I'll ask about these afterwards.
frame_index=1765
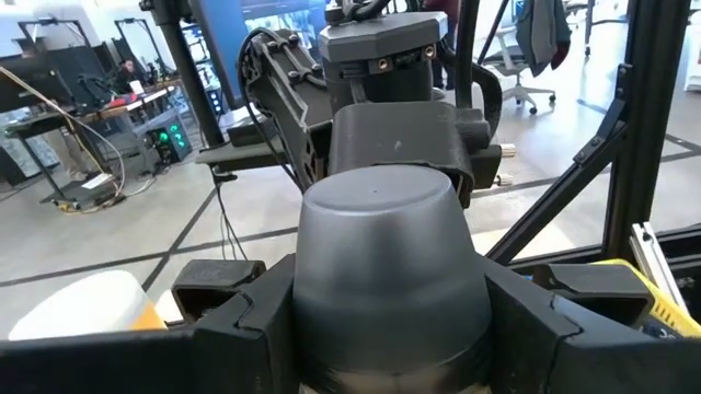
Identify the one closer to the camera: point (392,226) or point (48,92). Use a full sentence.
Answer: Between point (48,92) and point (392,226), the nearer to the camera turns out to be point (392,226).
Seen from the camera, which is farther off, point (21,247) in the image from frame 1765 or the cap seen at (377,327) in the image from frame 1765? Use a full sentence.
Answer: Ranking point (21,247) in the image from frame 1765 and the cap seen at (377,327) in the image from frame 1765 by depth, the farther comes out as point (21,247) in the image from frame 1765.
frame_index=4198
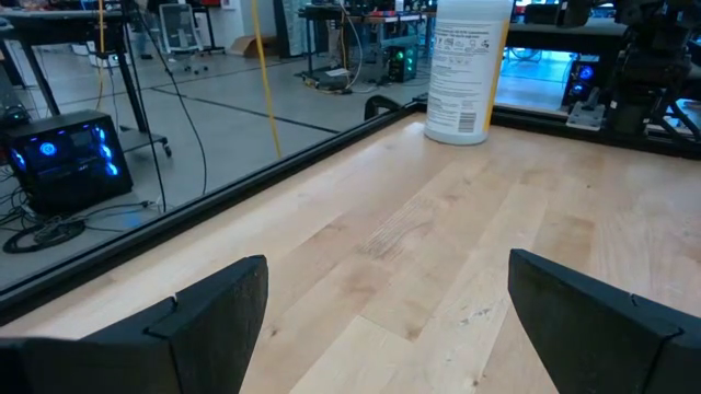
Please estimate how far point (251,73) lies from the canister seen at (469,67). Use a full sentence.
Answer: Measured in 3D, the distance from point (251,73) to the canister seen at (469,67) is 5.349 m.
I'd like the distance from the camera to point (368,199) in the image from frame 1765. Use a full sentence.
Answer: Point (368,199) in the image from frame 1765 lies at roughly 0.078 m from the camera.
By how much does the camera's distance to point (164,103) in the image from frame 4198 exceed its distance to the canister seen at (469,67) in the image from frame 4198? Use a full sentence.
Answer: Point (164,103) in the image from frame 4198 sits deeper in the scene than the canister seen at (469,67) in the image from frame 4198, by 3.377 m.
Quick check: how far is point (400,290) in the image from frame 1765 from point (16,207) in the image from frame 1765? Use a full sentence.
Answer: A string stretched from point (400,290) in the image from frame 1765 to point (16,207) in the image from frame 1765 would measure 5.802 m.
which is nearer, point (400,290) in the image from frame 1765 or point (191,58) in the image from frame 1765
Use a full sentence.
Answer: Of point (191,58) in the image from frame 1765 and point (400,290) in the image from frame 1765, the one nearer the lens is point (400,290) in the image from frame 1765.
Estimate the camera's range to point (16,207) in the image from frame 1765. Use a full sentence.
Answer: The distance between the lens and point (16,207) in the image from frame 1765 is 4.222 m.
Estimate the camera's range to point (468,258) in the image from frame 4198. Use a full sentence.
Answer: The camera sees point (468,258) in the image from frame 4198 at a depth of 0.324 m.
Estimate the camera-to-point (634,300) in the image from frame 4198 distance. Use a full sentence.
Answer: Point (634,300) in the image from frame 4198 has a depth from the camera of 0.071 m.
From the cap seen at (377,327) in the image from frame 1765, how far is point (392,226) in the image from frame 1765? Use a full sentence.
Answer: The direct distance between the cap seen at (377,327) in the image from frame 1765 and point (392,226) in the image from frame 1765 works out to 0.021 m.
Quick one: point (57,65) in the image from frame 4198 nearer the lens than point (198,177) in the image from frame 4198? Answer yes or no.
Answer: No.
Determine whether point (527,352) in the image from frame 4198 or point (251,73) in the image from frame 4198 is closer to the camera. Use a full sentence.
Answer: Weighing point (527,352) in the image from frame 4198 against point (251,73) in the image from frame 4198 for camera distance, the nearer is point (527,352) in the image from frame 4198.
